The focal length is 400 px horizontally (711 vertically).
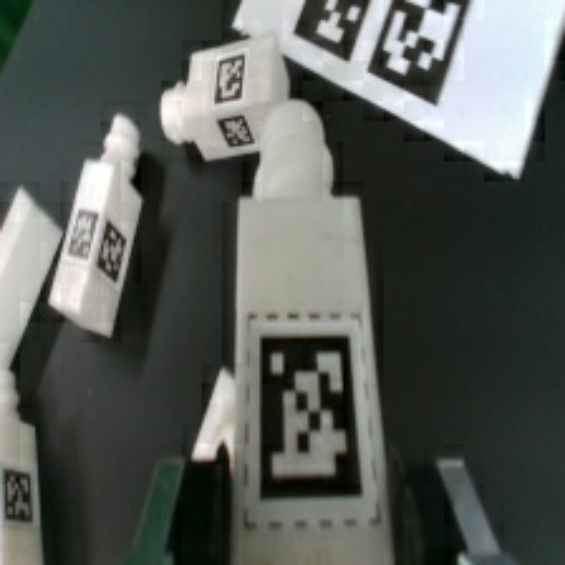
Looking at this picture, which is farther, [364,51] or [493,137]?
[364,51]

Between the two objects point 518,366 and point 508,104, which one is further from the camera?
point 508,104

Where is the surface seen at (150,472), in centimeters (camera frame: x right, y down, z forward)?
(-8.6, 6.9, 25.2)

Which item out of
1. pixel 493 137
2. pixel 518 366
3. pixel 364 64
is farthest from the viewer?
pixel 364 64

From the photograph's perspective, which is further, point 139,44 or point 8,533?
point 139,44

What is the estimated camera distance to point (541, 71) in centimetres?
22.2

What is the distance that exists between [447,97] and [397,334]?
8.7 cm

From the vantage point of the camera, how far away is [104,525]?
0.255 m

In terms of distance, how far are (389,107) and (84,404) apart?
0.774 ft

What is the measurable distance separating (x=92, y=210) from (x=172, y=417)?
0.328ft

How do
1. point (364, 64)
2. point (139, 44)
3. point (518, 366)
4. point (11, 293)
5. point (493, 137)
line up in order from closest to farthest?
point (518, 366)
point (493, 137)
point (364, 64)
point (11, 293)
point (139, 44)

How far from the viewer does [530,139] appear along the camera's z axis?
0.217m

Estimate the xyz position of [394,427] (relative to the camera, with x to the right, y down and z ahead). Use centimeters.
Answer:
(5.7, 4.4, 21.0)

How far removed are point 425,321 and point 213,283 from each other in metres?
0.135

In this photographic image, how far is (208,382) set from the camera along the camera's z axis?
0.253 meters

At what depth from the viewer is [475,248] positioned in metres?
0.215

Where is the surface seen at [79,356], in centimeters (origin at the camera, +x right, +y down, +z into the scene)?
(-15.1, 3.2, 29.1)

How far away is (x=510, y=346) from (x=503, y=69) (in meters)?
0.093

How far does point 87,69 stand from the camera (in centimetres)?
36.2

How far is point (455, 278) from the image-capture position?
0.706 ft

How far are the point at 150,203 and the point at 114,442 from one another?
10.0 cm

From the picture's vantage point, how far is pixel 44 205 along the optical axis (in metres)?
0.341

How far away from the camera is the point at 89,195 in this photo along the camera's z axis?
0.279 meters
